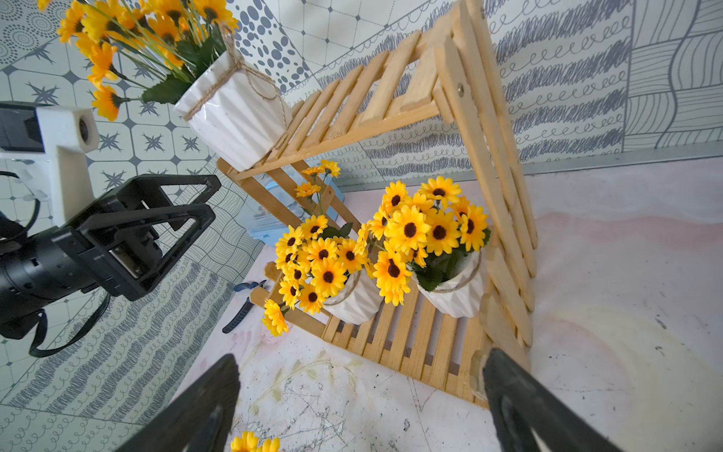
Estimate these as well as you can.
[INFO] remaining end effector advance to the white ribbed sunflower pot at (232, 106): 189 millimeters
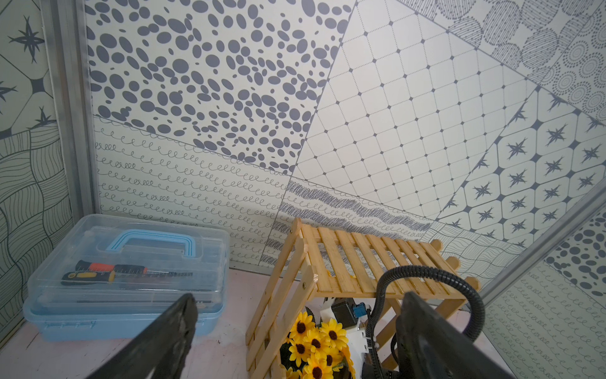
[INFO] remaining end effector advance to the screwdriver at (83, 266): 181 millimeters
